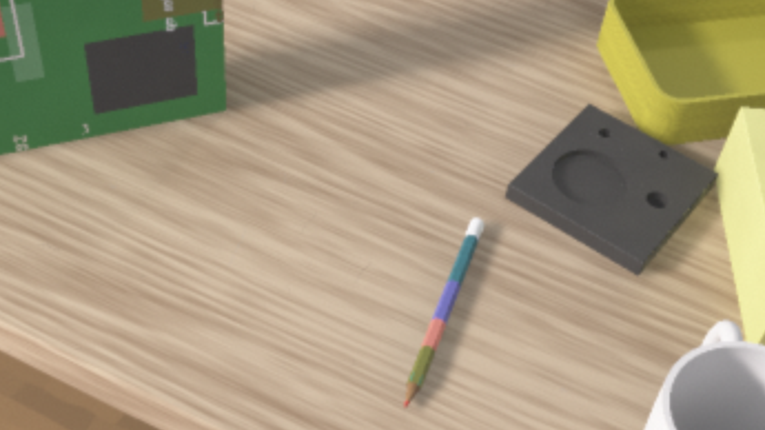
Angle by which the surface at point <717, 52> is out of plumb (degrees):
90
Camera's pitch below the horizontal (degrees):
48
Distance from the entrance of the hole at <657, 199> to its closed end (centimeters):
0.6
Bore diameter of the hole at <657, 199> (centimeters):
1.4
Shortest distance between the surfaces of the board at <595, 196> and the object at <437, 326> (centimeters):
2.9
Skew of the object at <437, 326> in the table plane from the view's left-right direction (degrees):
71
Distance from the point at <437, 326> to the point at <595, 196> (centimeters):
14.2
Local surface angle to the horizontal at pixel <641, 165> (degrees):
0
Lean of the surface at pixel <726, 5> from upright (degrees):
0
